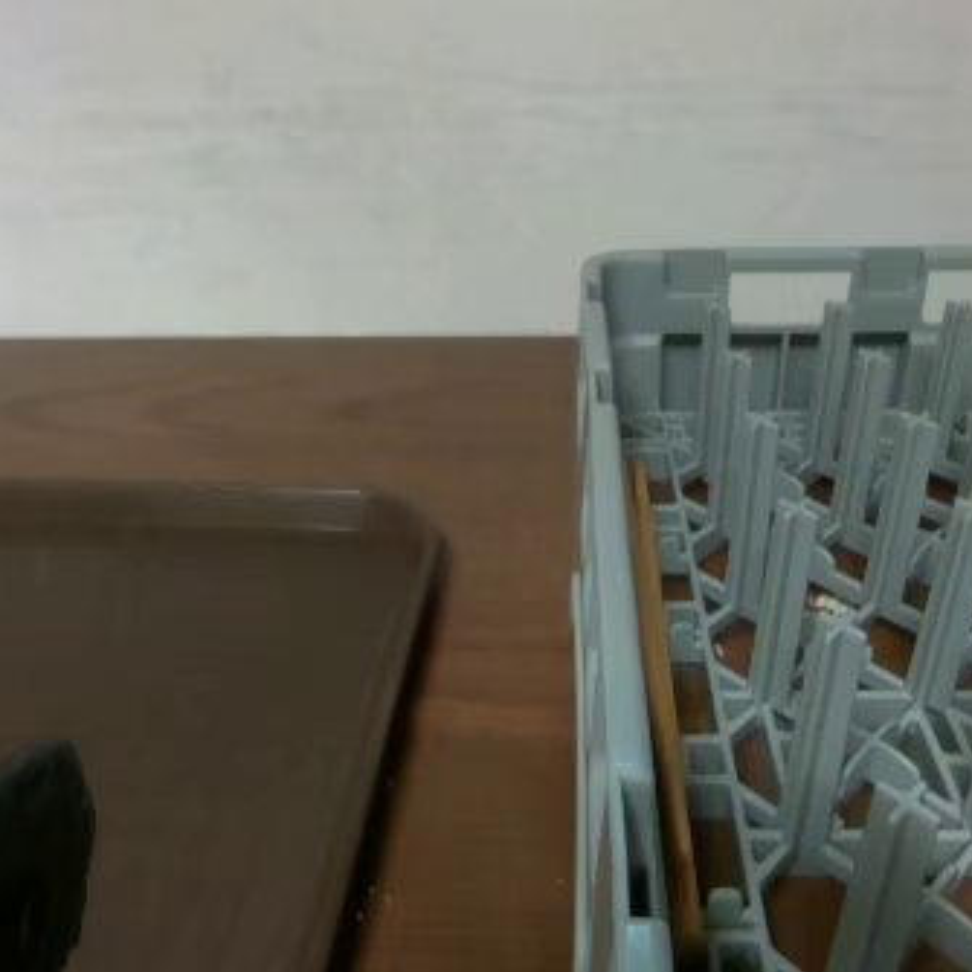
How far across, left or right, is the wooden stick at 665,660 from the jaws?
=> 44 millimeters to the right
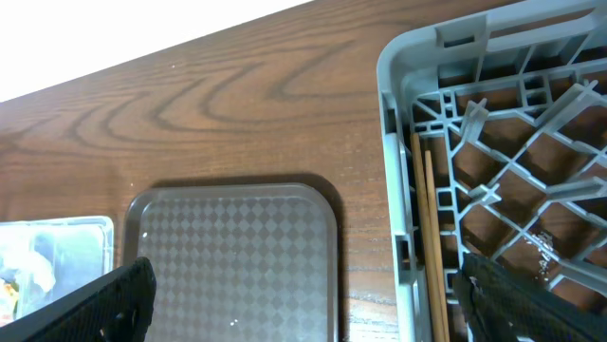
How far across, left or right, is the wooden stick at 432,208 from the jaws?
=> 111 millimeters to the right
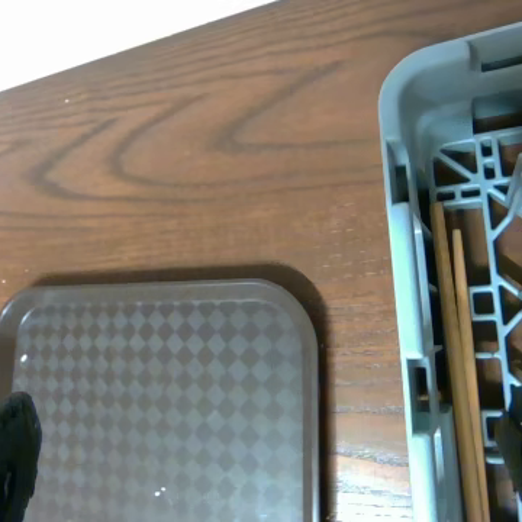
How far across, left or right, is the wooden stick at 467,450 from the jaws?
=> 108 millimeters to the right
